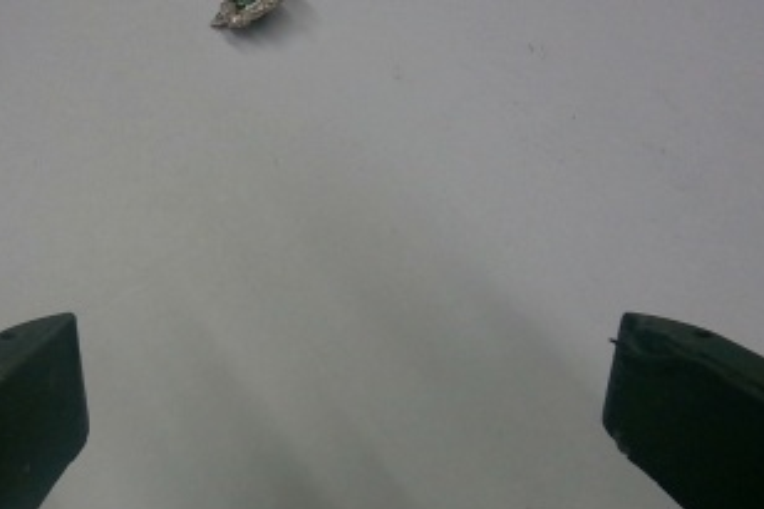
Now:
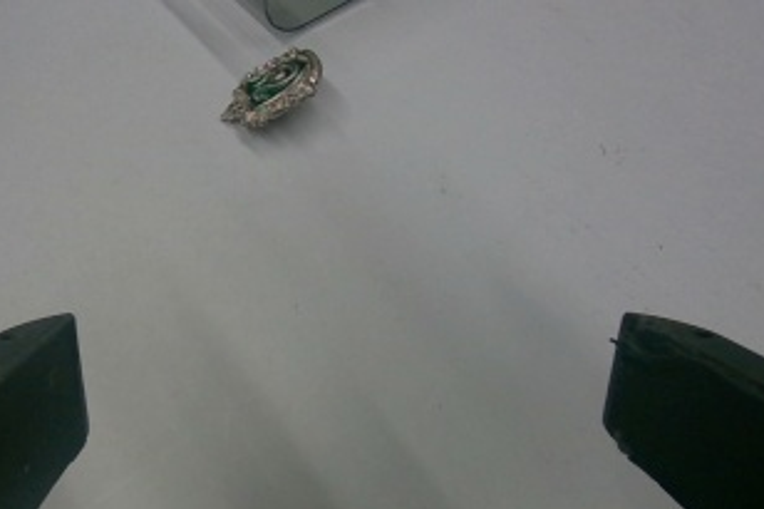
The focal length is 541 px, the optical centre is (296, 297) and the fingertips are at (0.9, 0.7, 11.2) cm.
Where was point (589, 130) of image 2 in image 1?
[519, 31]
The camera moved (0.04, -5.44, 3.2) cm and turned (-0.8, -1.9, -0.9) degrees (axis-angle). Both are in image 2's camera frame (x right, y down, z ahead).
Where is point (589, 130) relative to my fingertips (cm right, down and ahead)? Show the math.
In image 1: (519, 31)
Lens distortion: small
With the camera's turn undone = (519, 31) rotated by (0.8, 1.9, 0.9) degrees = (546, 21)
Parallax in y = 21 - 130 = -109 px
Pixels from centre = 21 - 297 = -276 px
Depth = (focal length * move down - pixels from centre * move ahead) / parallax = (541 * (-5.44) - (-276) * 3.2) / (-109) = (-2943.04 - (-883.2)) / (-109) = -2059.84 / (-109) = 18.9 cm
Right of the camera = (x - centre x) * depth / focal length = (589 - 296) * 18.9 / 541 = 10.2 cm
Down from the camera = (y - centre y) * depth / focal length = (130 - 297) * 18.9 / 541 = -5.8 cm
Offset = (right, down, depth) - fingertips = (10.2, -5.8, 18.9) - (0.9, 0.7, 11.2) = (9.3, -6.5, 7.7) cm
If I closed now, would that point be between the fingertips? no
